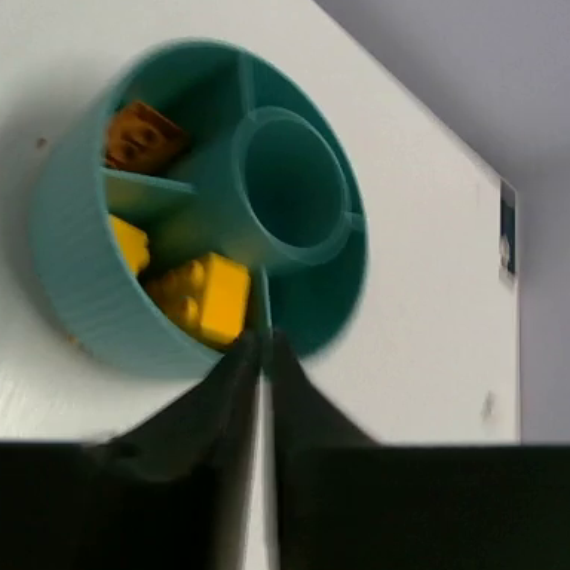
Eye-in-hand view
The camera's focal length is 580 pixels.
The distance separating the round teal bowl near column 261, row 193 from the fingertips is 14.6cm.
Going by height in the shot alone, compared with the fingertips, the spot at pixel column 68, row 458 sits lower.
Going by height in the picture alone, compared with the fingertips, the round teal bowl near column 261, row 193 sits higher.
